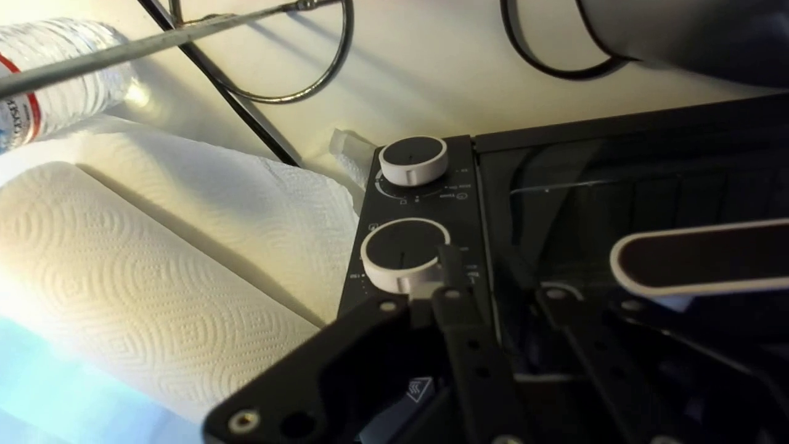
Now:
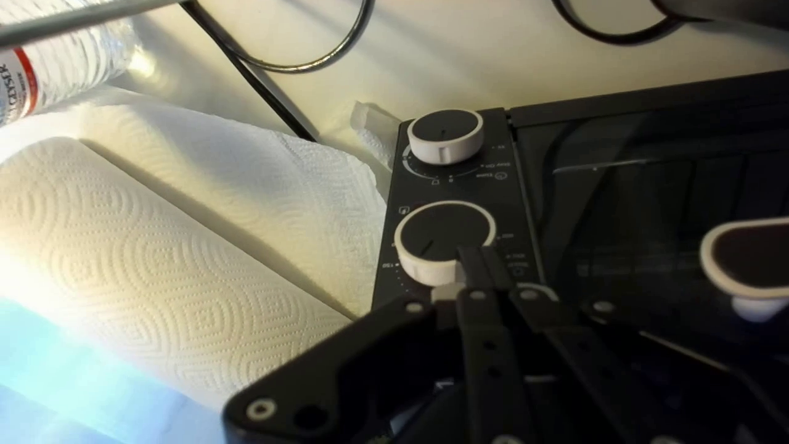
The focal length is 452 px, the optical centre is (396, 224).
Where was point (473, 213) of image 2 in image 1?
[431, 228]
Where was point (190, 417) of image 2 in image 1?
[173, 433]
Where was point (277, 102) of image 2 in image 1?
[262, 129]
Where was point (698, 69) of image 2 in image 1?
[643, 102]
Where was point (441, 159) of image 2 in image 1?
[408, 181]
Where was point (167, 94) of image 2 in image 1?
[160, 122]
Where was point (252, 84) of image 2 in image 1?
[239, 114]
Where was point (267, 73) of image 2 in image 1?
[254, 103]
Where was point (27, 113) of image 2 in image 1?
[29, 141]
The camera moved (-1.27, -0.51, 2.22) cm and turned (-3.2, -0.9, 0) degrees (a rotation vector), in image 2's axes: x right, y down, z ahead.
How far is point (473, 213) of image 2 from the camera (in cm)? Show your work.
Match in image 1: (431, 228)
Lens distortion: small
Corrected for the turn = (431, 228) rotated by (3.2, 0.9, 0) degrees = (438, 203)
Parallax in x = 438 - 473 = -35 px
Pixels from centre = 438 - 396 = 42 px
Depth = (focal length * move right - pixels from centre * move ahead) / parallax = (452 * (-1.27) - 42 * 2.22) / (-35) = (-574.04 - 93.24) / (-35) = -667.28 / (-35) = 19.1 cm
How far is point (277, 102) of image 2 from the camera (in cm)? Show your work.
Match in image 1: (262, 129)
Lens distortion: small
Corrected for the turn = (262, 129) rotated by (3.2, 0.9, 0) degrees = (268, 103)
Parallax in x = 268 - 277 = -9 px, too small to triangulate
Depth ~ 31.3 cm
